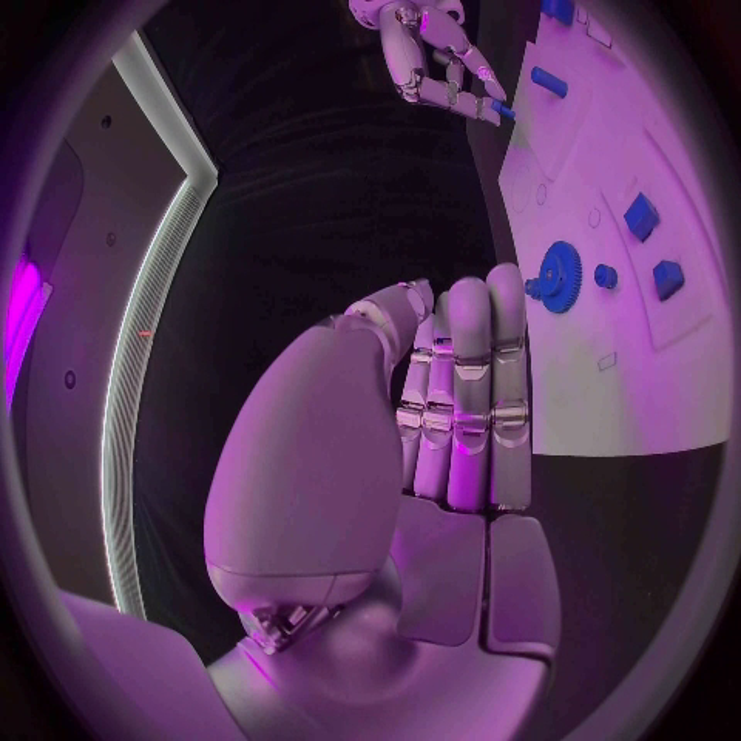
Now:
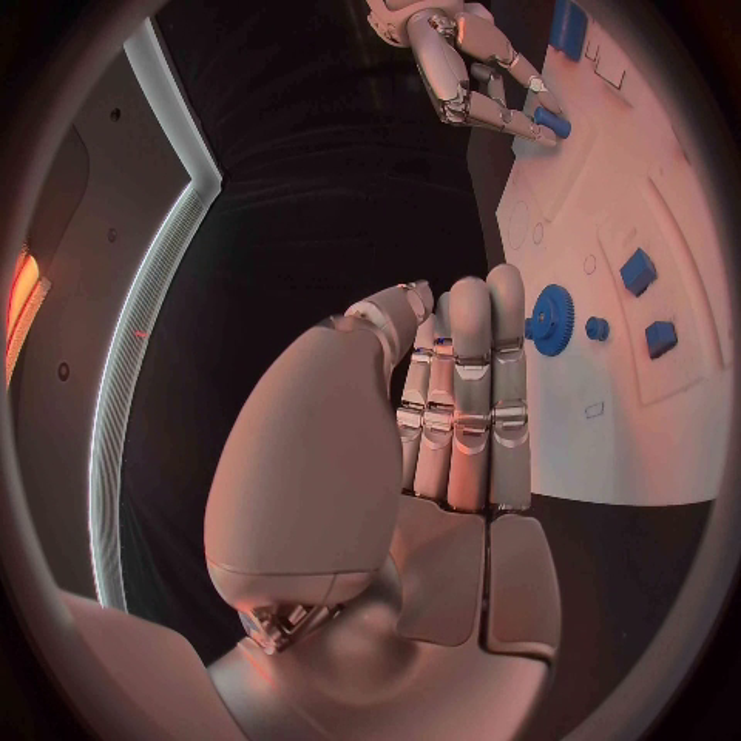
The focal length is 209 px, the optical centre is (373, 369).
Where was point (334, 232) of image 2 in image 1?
[334, 213]
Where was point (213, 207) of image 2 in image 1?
[211, 201]
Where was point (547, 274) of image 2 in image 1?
[552, 232]
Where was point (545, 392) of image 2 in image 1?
[556, 351]
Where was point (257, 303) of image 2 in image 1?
[260, 290]
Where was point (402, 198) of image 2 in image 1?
[401, 175]
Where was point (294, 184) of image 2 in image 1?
[291, 170]
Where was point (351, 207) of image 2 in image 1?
[350, 187]
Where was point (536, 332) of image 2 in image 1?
[544, 290]
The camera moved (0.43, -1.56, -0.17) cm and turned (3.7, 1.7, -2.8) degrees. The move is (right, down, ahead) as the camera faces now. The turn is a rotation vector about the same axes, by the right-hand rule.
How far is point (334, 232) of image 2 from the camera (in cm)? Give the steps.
In image 1: (334, 213)
Lens distortion: too large to triangulate
Estimated depth ≈ 83.9 cm
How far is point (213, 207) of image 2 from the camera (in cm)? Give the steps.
In image 1: (211, 201)
Lens distortion: too large to triangulate
Estimated depth ≈ 109.9 cm
